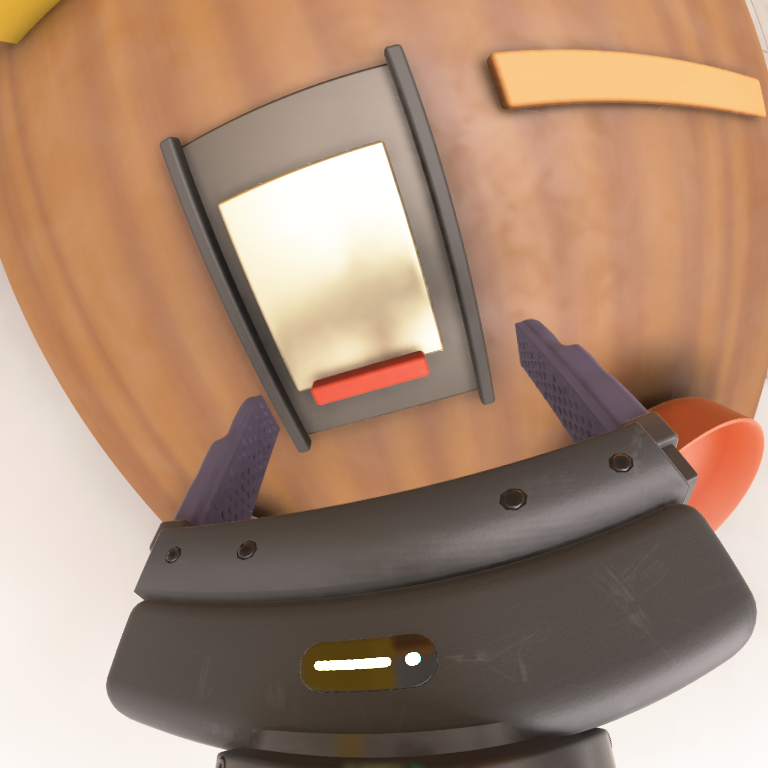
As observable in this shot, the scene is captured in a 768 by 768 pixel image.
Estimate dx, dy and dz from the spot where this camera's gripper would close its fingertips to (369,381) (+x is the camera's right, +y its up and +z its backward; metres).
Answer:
(-0.009, -0.001, -0.015)

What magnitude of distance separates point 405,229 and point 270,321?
0.073 meters

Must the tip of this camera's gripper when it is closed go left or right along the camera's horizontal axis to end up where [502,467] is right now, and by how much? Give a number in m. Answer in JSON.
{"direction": "right", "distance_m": 0.019}

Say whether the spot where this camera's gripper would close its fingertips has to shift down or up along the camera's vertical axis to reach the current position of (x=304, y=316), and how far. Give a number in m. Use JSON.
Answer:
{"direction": "up", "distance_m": 0.029}

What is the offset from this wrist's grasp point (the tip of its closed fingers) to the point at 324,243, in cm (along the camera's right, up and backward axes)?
(-2.7, 5.7, 0.7)

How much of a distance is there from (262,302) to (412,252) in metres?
0.070

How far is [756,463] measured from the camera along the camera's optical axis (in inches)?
6.69

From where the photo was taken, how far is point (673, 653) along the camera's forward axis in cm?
2.5

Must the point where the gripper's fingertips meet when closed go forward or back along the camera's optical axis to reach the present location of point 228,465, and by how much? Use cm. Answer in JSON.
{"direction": "back", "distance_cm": 3.8}

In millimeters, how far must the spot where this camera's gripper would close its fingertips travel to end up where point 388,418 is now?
75

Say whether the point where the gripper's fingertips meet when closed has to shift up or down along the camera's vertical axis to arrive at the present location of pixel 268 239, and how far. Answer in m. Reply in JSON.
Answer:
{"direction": "up", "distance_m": 0.060}

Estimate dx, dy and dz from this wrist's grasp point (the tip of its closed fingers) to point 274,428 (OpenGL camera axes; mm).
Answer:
(-51, -22, -4)

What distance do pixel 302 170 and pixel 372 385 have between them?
0.328ft

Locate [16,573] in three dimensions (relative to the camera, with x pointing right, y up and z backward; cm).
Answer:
(-27.4, -14.1, -14.6)

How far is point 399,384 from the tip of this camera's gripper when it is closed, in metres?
0.051

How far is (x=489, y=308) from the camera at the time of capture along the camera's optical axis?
7.49 inches

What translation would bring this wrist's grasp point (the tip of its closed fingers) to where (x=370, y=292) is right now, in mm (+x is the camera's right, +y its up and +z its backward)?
(-8, 38, -4)

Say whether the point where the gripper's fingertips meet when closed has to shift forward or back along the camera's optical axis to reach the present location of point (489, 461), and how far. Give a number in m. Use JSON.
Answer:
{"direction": "forward", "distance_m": 0.092}

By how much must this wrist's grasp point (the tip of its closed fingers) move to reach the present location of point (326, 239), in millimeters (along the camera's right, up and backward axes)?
(-27, 59, 8)

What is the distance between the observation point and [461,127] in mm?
143
